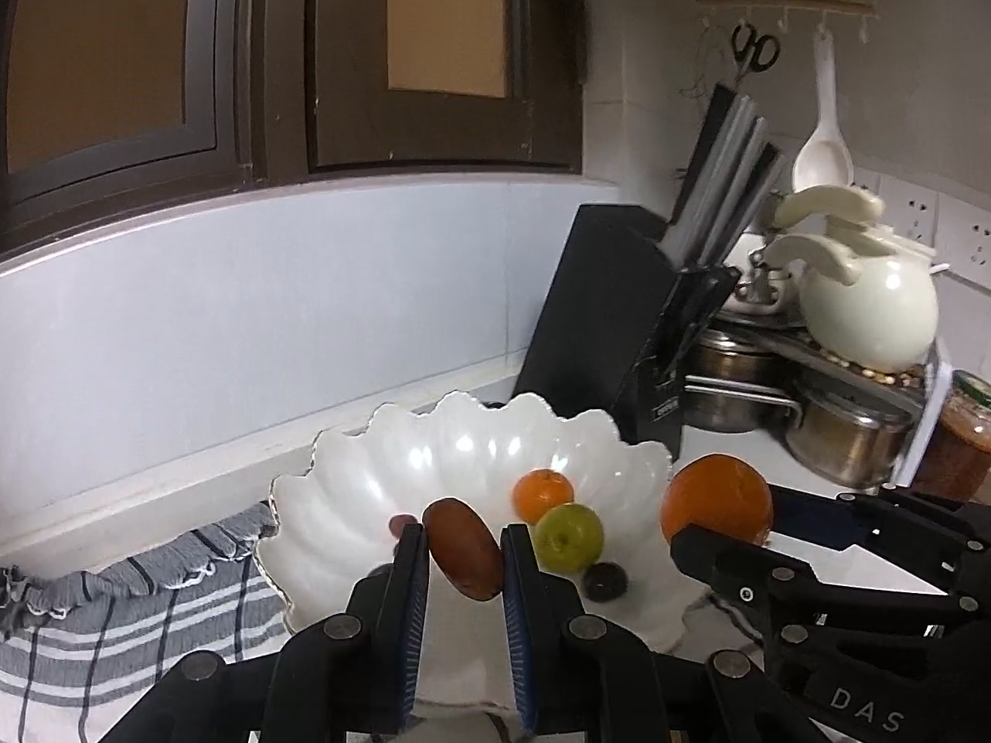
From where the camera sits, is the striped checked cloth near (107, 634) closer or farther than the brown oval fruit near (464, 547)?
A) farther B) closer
A) farther
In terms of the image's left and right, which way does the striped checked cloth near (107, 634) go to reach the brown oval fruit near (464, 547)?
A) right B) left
A) right
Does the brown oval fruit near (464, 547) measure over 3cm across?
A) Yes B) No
B) No
